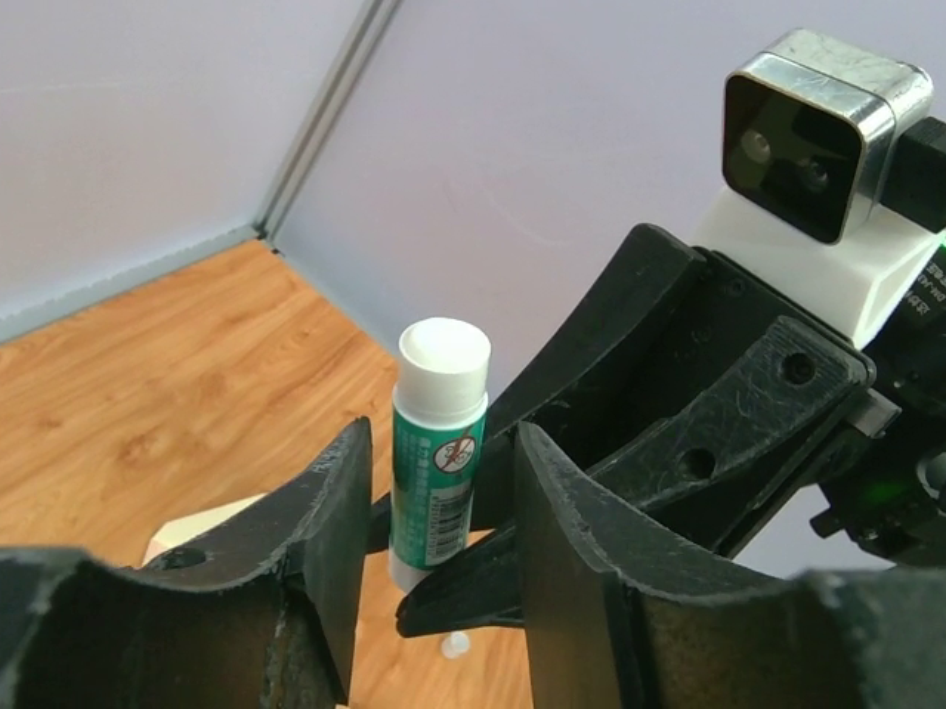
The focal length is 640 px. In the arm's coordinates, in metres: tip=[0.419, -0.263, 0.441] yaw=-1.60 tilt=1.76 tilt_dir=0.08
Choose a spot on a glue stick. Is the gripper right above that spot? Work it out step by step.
Glue stick: at (439, 458)
Going straight down, the gripper lands: below the image
Gap right in the image ≈ -0.003 m
Gap up in the image ≈ -0.013 m (as if seen from straight overhead; perspective puts the point's pixel above the landing spot)
Image right, in the arm's axes = (cos(yaw), sin(yaw)) = (cos(-1.60), sin(-1.60)) = (-0.029, -1.000)
Image up, in the arm's axes = (-sin(yaw), cos(yaw)) = (1.000, -0.029)
Move = gap right × image right + gap up × image up = -0.003 × (-0.029, -1.000) + (-0.013) × (1.000, -0.029) = (-0.013, 0.003) m
Target = tip + move = (0.419, -0.263) + (-0.013, 0.003) = (0.406, -0.260) m
Distance to move = √((-0.013)² + 0.003²) = 0.013 m
Lined up (within 0.02 m)? 0.013 < 0.02, so yes
